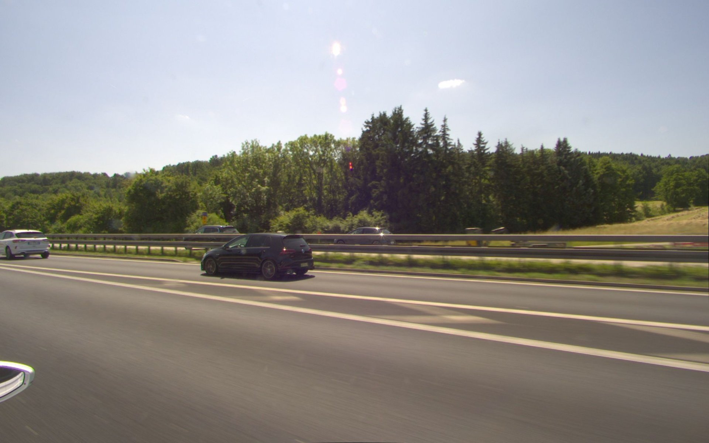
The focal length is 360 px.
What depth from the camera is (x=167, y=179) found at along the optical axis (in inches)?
2056

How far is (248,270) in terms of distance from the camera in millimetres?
11682

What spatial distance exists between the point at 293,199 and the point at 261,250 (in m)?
64.8

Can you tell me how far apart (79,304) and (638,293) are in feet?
41.9

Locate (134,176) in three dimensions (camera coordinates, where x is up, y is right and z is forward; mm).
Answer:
(7382, -32419, 53467)

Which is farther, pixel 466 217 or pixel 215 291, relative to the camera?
pixel 466 217

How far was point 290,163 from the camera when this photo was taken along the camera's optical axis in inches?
2687

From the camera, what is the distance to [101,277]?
12.1 metres

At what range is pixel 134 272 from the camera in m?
13.6

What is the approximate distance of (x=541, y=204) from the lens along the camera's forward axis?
61701 millimetres

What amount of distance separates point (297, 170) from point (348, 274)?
59106 millimetres

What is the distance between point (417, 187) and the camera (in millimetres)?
52207

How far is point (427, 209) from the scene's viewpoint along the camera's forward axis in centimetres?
5140

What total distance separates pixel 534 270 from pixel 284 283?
8147mm

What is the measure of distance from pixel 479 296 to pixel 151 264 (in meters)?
15.1

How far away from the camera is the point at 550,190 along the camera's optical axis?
206ft

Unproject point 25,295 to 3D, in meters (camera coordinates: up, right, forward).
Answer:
(-1.54, -7.88, 8.66)

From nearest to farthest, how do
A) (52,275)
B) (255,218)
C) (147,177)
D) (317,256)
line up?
(317,256) < (52,275) < (147,177) < (255,218)

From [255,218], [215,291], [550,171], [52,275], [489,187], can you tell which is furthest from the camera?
[255,218]

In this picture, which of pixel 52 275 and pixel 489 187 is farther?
pixel 489 187

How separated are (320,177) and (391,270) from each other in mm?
61592

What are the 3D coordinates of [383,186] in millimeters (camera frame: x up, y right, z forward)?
(6008, 4303, 53776)

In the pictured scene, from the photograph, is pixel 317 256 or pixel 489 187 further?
pixel 489 187
